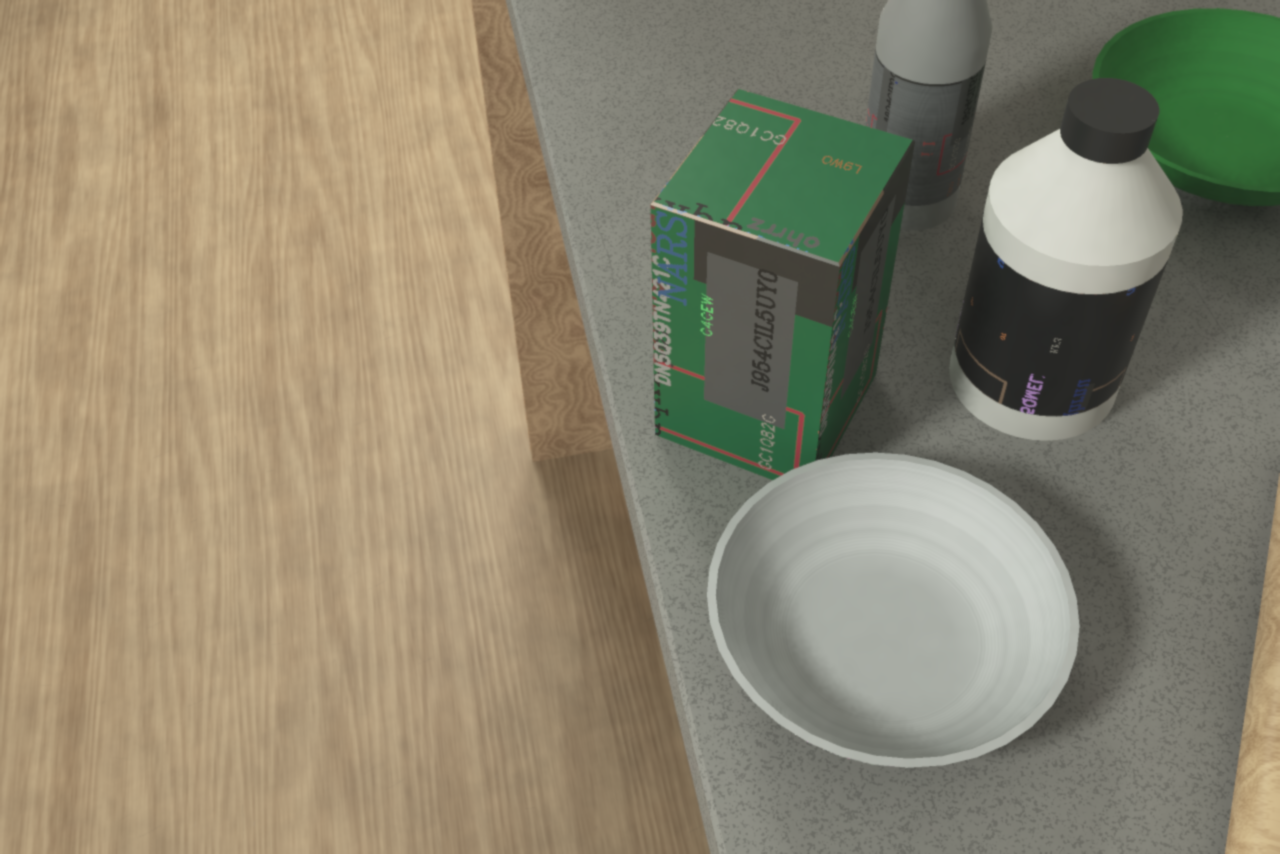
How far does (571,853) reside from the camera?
1.188 meters

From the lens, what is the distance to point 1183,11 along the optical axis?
676mm

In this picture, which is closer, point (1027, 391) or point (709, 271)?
point (709, 271)

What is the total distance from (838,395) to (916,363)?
0.078 meters

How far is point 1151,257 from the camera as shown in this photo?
0.480 meters

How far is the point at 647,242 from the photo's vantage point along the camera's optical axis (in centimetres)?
62.9

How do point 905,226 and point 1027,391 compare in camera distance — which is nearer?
point 1027,391

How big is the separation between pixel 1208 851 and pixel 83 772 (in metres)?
1.069

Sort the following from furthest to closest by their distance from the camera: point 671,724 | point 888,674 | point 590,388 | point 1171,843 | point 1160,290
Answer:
point 590,388 → point 671,724 → point 1160,290 → point 888,674 → point 1171,843

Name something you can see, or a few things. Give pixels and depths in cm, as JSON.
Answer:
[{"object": "box", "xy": [773, 282], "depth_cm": 46.1}, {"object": "bowl", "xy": [893, 610], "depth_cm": 49.8}]

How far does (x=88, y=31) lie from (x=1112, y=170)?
184.1 centimetres

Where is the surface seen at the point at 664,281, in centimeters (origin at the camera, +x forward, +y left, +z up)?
(48.6, -0.9, 5.1)

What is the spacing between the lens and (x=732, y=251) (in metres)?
0.459

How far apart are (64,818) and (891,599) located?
0.976 meters

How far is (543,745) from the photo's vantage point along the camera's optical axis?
1.253 metres

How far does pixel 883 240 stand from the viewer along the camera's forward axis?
49.0 cm

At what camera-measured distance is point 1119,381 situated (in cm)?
54.1

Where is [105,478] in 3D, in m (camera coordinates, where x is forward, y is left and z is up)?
(1.458, 0.564, -0.054)
